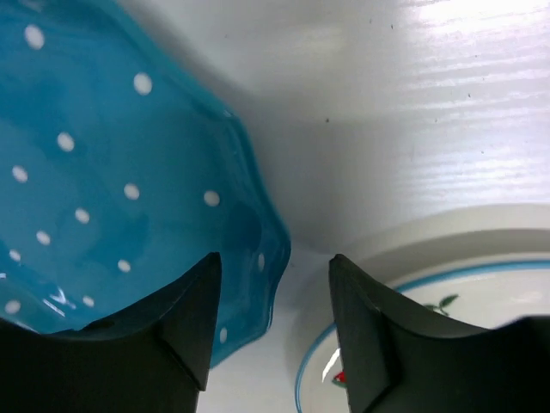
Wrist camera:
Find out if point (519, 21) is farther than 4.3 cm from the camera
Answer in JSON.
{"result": true}
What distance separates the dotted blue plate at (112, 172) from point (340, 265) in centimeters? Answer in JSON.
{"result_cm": 10.7}
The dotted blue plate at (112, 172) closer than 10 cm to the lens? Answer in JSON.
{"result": false}
